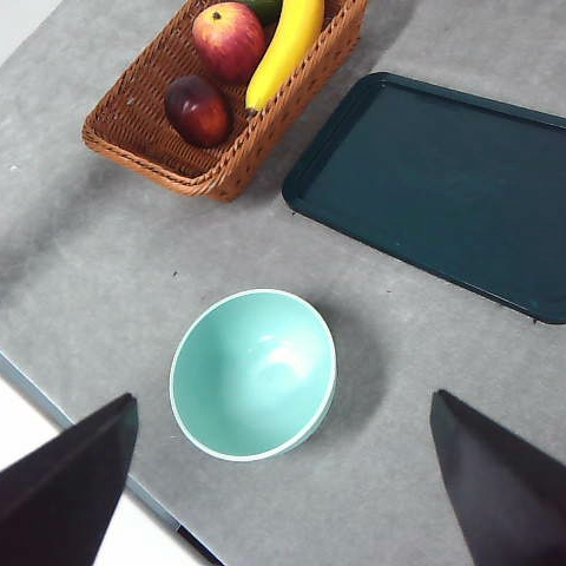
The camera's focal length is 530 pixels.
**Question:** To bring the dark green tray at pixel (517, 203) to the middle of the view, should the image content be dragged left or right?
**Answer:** Left

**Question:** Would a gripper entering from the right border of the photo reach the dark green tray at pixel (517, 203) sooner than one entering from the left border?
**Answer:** Yes

